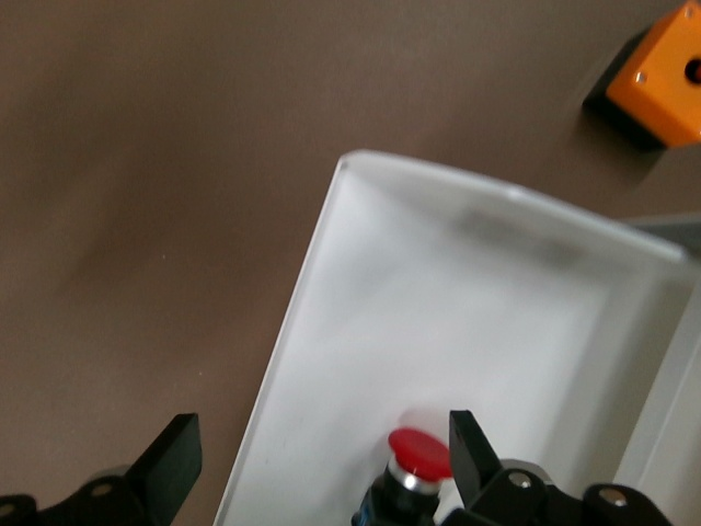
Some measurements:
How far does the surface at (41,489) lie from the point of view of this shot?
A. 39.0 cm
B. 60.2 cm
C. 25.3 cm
A
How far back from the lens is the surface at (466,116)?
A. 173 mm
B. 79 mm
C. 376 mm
C
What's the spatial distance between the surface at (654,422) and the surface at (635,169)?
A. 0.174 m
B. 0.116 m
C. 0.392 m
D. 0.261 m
D
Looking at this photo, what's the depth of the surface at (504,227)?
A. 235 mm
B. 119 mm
A
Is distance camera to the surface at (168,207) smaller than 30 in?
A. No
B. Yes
B
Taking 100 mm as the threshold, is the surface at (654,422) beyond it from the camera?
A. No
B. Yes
B
